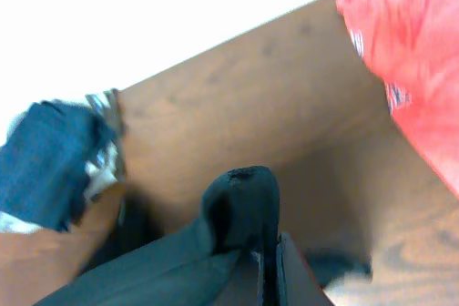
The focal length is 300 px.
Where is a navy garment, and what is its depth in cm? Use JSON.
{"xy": [35, 178], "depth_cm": 61.1}
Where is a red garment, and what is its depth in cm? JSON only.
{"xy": [458, 43], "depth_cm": 48.5}
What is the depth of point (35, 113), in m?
0.654
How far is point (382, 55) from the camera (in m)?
0.527
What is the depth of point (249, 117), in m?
0.588
